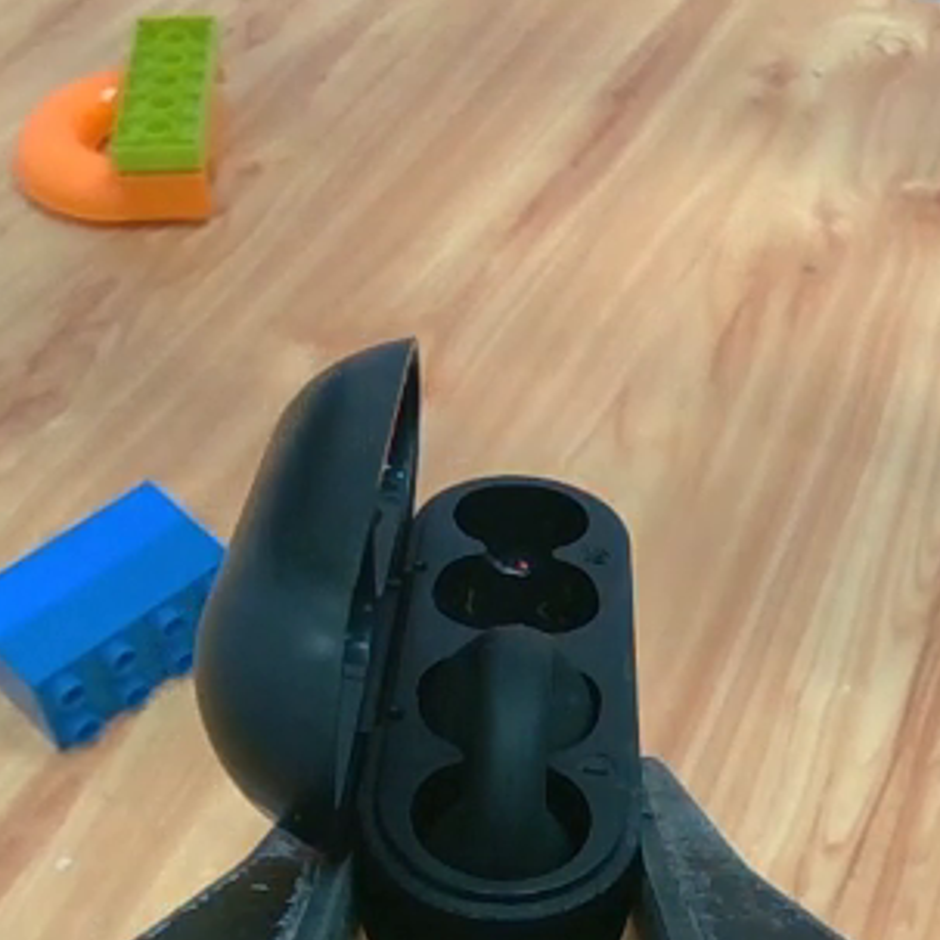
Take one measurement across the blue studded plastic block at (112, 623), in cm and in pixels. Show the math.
Actual size ≈ 4.8 cm
Edge pixels: (59, 538), (153, 688)
Size in the image = √((153 − 59)² + (688 − 538)²) = 177 px
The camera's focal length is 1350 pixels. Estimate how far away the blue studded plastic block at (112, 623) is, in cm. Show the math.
Distance = focal length × actual size / size in the image = 1350 × 4.8 / 177 = 36.6 cm
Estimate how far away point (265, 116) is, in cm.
55.2
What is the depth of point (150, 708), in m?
0.370
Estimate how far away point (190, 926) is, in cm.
9.5
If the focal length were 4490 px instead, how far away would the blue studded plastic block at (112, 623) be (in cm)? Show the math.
Distance = focal length × actual size / size in the image = 4490 × 4.8 / 177 = 121.8 cm
